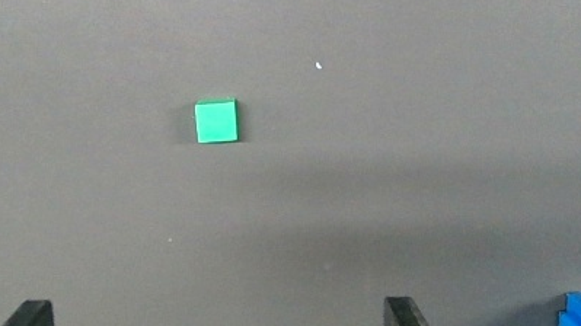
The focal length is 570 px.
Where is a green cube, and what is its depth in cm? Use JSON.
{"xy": [216, 122], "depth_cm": 53.0}
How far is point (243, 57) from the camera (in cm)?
53.5
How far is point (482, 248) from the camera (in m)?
0.567
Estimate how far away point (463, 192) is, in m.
0.558
